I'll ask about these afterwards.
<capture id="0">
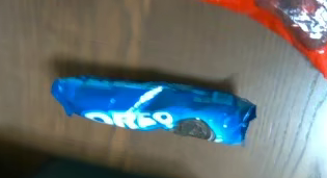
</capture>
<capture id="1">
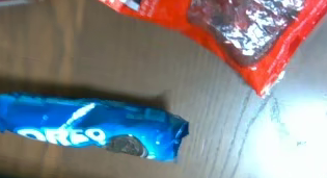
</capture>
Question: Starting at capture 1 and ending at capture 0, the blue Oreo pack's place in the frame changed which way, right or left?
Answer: right

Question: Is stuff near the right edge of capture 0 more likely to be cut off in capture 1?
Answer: no

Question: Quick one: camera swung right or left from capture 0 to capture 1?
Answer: right

